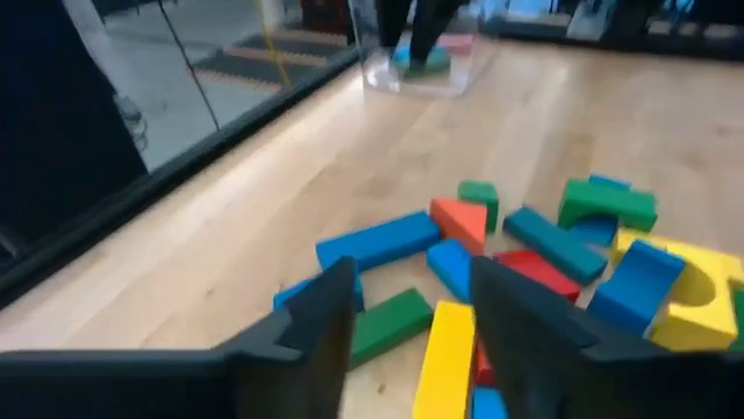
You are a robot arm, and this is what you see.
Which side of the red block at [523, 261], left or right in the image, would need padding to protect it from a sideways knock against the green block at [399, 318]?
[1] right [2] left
2
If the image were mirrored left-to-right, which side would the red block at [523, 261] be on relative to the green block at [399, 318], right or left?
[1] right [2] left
2
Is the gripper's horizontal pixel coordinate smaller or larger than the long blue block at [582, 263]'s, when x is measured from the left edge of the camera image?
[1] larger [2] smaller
2
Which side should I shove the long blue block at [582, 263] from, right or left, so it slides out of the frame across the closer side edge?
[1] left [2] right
1
